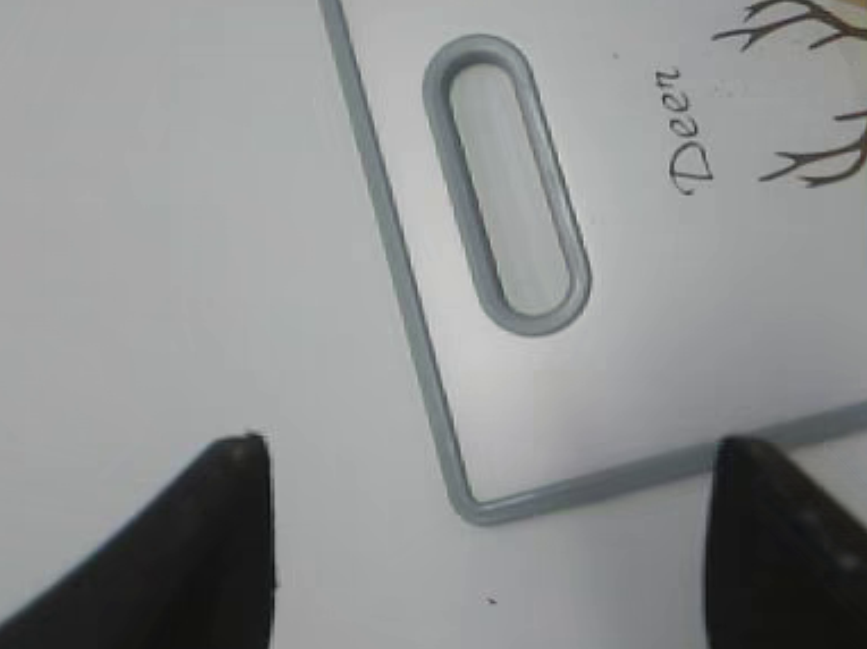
Query: What is the Euclidean distance from the gripper fingertips to the board at (416, 171)?
Result: 28.6 cm
